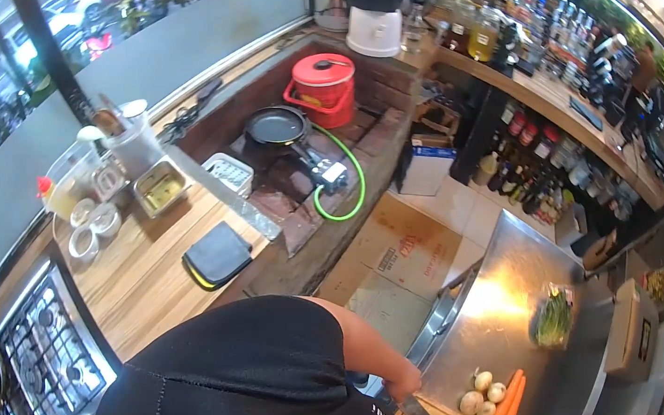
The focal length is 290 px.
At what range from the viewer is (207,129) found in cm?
104.1

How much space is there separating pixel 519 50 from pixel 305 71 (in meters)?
1.311

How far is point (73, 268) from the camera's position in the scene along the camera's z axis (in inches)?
23.71

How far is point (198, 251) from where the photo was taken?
68.5 centimetres

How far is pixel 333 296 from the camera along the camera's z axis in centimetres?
151.5

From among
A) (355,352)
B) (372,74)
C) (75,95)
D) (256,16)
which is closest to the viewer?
(355,352)

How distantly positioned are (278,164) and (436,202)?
3.859 feet

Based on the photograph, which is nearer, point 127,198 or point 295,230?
point 127,198

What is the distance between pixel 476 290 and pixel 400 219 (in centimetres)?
102.8

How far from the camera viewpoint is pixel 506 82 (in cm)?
122.5

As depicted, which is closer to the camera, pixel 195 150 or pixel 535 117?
pixel 195 150

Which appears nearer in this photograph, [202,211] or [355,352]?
[355,352]

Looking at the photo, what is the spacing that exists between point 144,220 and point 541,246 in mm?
1389

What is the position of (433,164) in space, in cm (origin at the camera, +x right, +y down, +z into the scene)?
(63.9, -25.4, 171.6)

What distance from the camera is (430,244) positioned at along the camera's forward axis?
173.5 cm

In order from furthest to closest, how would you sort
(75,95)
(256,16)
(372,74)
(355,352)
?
(372,74), (256,16), (75,95), (355,352)

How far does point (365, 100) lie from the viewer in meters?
1.450

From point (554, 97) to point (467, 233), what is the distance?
101.8cm

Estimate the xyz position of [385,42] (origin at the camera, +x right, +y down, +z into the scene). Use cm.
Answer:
(26.0, -72.7, 112.8)

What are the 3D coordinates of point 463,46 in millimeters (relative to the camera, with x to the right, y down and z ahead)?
(732, -827, 1246)

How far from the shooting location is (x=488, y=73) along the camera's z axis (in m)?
1.234

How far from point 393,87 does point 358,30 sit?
0.314 m

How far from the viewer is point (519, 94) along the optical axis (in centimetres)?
124.7
